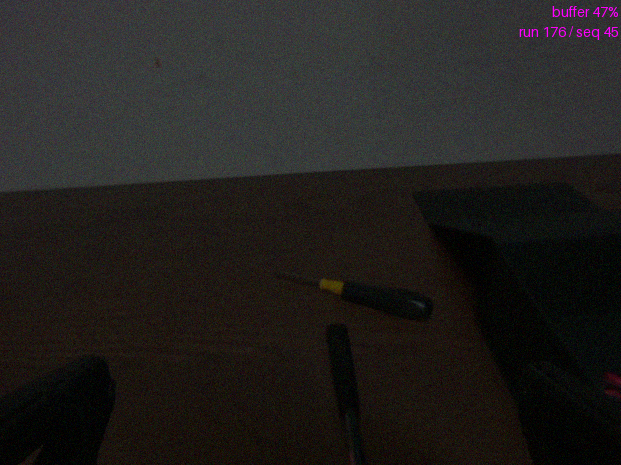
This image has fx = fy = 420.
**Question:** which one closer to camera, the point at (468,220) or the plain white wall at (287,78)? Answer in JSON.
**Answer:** {"value": "point at (468,220)"}

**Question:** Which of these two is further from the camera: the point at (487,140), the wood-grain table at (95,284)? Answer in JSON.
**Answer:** {"value": "point at (487,140)"}

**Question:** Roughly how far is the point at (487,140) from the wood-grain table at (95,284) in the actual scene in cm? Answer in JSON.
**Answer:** {"value_cm": 53.2}

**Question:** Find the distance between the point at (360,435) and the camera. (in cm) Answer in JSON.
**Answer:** {"value_cm": 25.6}

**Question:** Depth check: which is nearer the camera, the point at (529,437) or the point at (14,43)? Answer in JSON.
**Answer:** {"value": "point at (529,437)"}

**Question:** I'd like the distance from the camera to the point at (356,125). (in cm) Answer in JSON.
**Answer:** {"value_cm": 58.6}

